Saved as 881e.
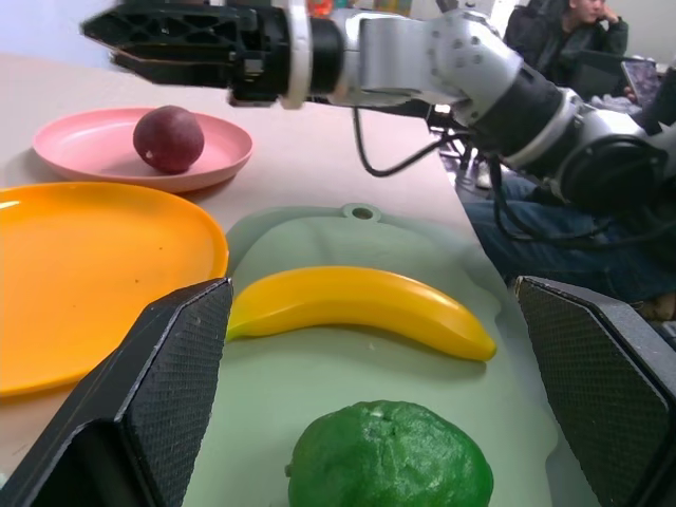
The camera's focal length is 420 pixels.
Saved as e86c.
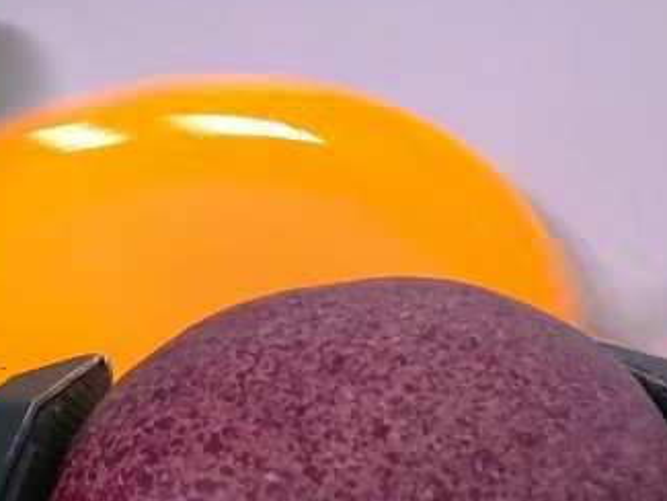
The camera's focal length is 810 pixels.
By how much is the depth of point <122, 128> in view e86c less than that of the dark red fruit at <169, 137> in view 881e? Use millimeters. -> 112 millimeters
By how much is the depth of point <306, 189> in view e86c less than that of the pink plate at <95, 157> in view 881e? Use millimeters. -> 162 millimeters
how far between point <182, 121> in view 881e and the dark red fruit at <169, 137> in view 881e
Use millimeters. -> 19 millimeters
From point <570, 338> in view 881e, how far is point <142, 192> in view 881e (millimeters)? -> 317 millimeters
